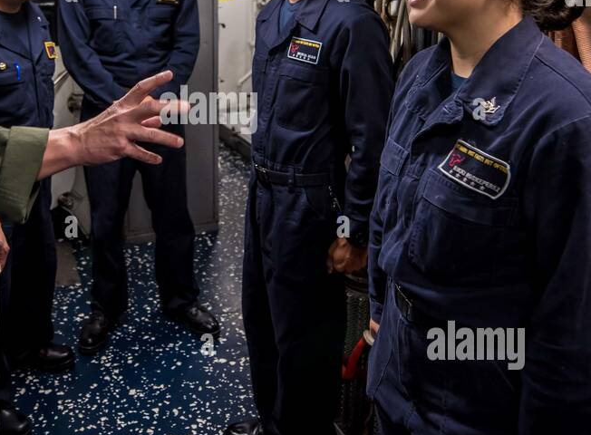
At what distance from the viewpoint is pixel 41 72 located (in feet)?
10.2

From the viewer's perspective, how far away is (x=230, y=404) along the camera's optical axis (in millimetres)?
3154

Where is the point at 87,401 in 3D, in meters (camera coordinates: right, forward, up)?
(-0.95, 3.12, -0.83)

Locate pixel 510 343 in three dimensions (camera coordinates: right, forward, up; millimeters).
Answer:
(427, 1483, -250)

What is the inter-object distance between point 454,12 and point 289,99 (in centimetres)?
90

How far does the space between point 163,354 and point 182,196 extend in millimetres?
855

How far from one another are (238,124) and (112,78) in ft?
11.4

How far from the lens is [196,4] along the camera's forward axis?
3695 millimetres

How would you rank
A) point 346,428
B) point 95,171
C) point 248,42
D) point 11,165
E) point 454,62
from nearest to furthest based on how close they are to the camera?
point 11,165, point 454,62, point 346,428, point 95,171, point 248,42

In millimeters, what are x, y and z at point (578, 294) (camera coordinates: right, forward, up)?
(509, 1346, -136)

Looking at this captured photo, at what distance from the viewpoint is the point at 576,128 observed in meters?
1.32

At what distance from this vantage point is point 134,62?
364 centimetres

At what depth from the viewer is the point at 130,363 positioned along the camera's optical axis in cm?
343

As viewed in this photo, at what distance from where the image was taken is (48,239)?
322cm

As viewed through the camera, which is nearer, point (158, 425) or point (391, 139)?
point (391, 139)

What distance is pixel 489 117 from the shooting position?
1451 millimetres

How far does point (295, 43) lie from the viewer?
7.78 feet

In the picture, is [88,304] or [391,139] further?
[88,304]

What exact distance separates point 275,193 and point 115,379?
1.46m

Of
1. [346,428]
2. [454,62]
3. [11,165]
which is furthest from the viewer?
[346,428]

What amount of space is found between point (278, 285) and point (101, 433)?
3.65 ft

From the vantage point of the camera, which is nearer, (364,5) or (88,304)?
(364,5)

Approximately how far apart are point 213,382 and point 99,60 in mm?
1775
